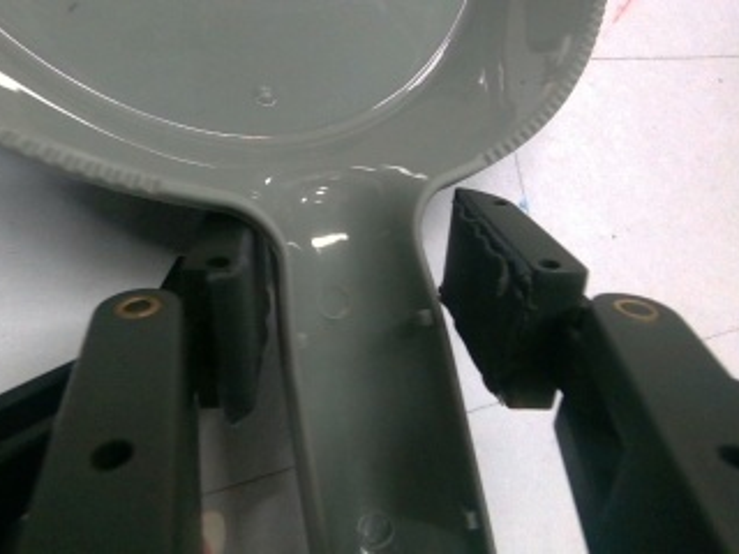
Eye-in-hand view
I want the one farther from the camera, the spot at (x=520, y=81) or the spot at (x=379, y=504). It would be the spot at (x=520, y=81).
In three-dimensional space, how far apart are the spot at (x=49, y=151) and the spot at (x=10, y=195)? It's about 31 mm.
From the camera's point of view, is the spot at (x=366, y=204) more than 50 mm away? Yes
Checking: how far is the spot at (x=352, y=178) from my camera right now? It's about 102 mm away.
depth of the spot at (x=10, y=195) Approximately 92 mm.
